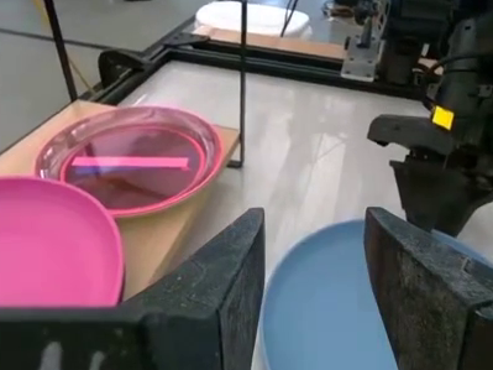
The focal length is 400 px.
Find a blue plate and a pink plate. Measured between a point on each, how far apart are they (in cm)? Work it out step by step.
Blue plate: at (325, 343), depth ≈ 28.1 cm
Pink plate: at (136, 154), depth ≈ 36.4 cm
Gap across the image ≈ 21.2 cm
Depth gap = 36.4 - 28.1 = 8.3 cm
Distance = √(gap across the image² + depth gap²) = √(21.2² + 8.3²) = 22.8 cm
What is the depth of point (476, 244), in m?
0.38
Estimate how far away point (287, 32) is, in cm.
130.7
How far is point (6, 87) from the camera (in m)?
2.20
